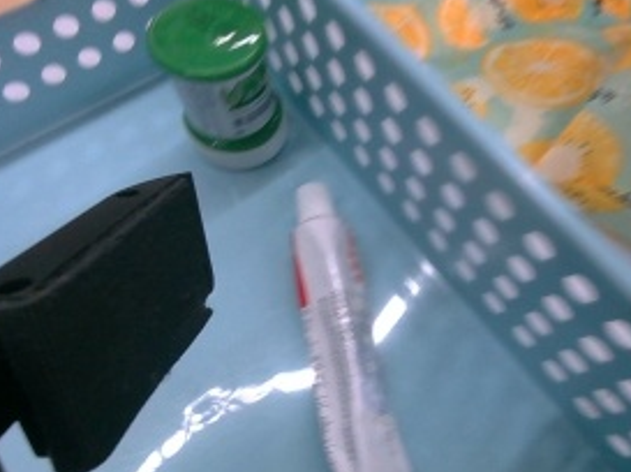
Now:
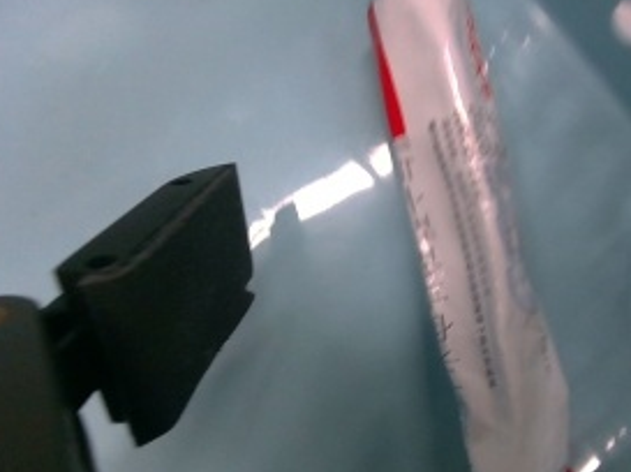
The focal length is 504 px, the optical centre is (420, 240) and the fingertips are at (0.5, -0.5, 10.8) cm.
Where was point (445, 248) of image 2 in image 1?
[326, 373]
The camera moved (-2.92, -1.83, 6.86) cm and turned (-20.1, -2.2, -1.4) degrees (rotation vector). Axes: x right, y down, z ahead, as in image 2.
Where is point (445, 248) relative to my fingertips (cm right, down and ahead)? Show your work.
Match in image 1: (326, 373)
Lens distortion: small
Corrected for the turn = (326, 373) rotated by (20.1, 2.2, 1.4) degrees = (347, 191)
Disparity in x = 347 − 445 = -98 px
Pixels from centre = 347 − 420 = -73 px
Depth = (focal length × move right − pixels from centre × move ahead) ÷ disparity = (504 × (-2.92) − (-73) × 6.86) ÷ (-98) = (-1471.68 − (-500.78)) ÷ (-98) = -970.9 ÷ (-98) = 9.9 cm
Right of the camera = (x − centre x) × depth ÷ focal length = (445 − 420) × 9.9 ÷ 504 = 0.5 cm
Down from the camera = (y − centre y) × depth ÷ focal length = (248 − 240) × 9.9 ÷ 504 = 0.2 cm
From the fingertips = (right, down, depth) − fingertips = (0.5, 0.2, 9.9) − (0.5, -0.5, 10.8) = (0.0, 0.7, -0.9) cm
Between the fingers? yes
